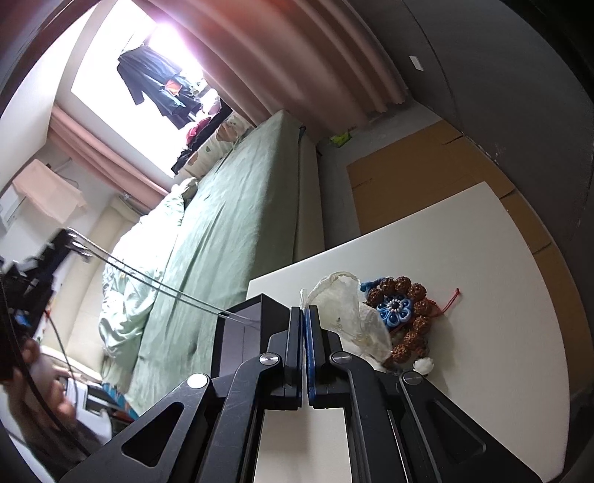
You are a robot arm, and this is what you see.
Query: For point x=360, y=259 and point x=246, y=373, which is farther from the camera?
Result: Farther: point x=360, y=259
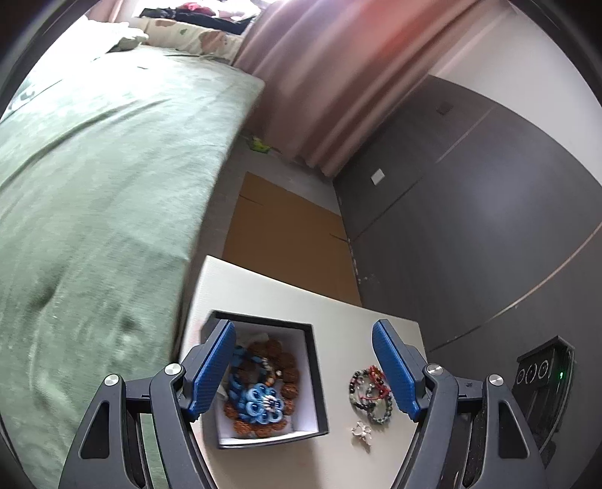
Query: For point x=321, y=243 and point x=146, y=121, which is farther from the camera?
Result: Farther: point x=321, y=243
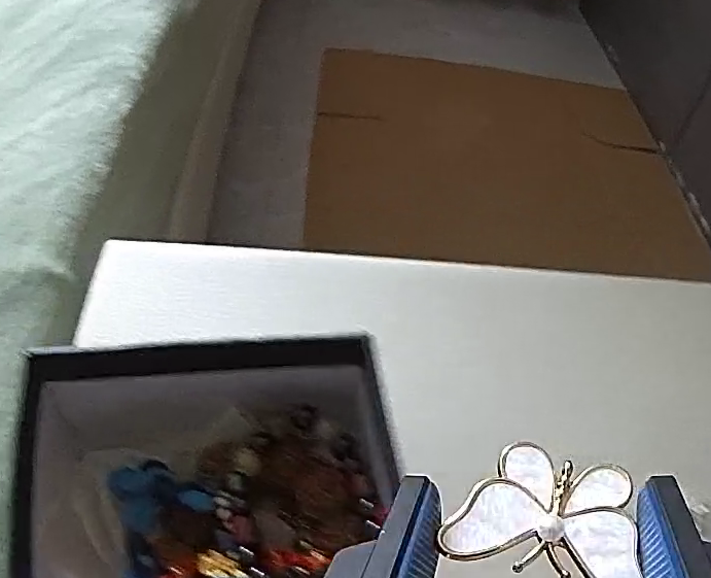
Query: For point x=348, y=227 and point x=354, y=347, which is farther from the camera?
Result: Farther: point x=348, y=227
